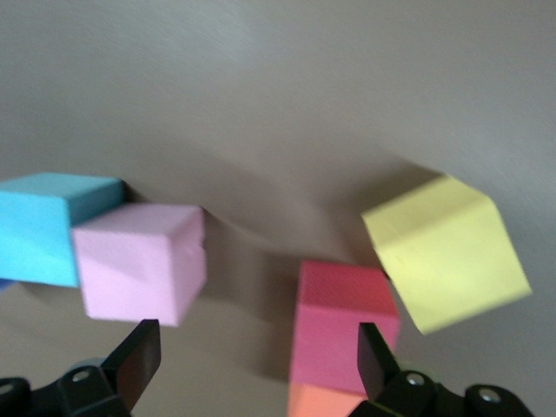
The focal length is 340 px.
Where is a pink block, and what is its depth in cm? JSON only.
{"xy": [142, 264], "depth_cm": 19.7}
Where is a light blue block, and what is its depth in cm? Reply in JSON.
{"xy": [41, 204], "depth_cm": 19.4}
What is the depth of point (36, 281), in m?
0.211
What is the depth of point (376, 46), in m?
0.207
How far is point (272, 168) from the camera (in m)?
0.236
